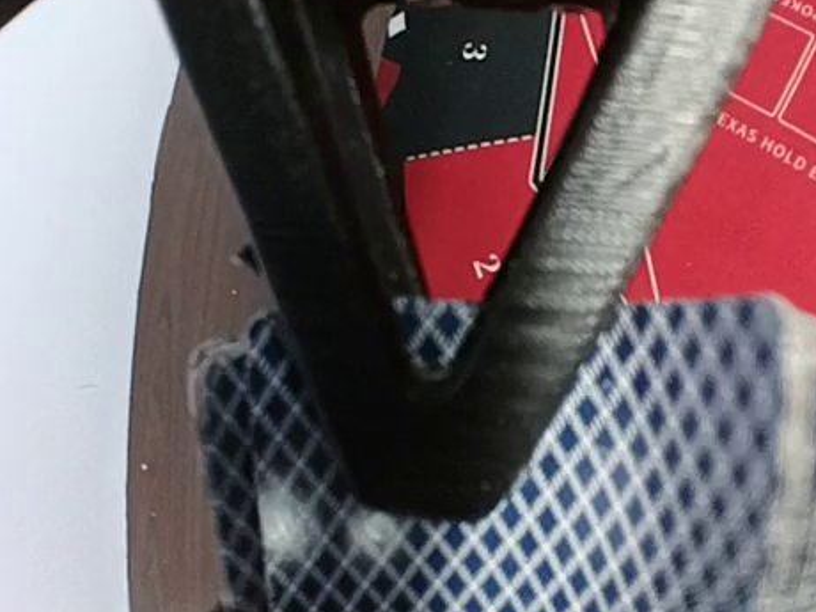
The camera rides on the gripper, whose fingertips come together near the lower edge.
Image-frame vertical shift to point the gripper at the deck located at (655, 545): Up
the deck located at (655, 545) horizontal offset from tool tip: Right by 0.024m
the deck located at (655, 545) distance from lens: 0.061m
